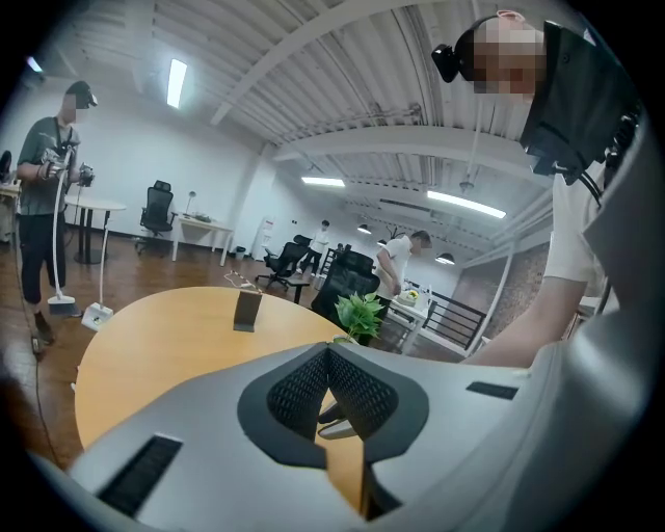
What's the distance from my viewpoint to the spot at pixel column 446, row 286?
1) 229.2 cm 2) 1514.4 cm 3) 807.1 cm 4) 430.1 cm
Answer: 4
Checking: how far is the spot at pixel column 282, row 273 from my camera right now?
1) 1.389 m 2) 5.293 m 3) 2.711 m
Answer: 3
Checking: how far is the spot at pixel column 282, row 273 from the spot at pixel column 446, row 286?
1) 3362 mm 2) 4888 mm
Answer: 2
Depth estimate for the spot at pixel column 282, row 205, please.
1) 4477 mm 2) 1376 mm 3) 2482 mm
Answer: 1
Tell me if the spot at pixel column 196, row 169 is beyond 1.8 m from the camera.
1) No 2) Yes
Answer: 2
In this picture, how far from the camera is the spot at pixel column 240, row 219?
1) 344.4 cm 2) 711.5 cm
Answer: 1
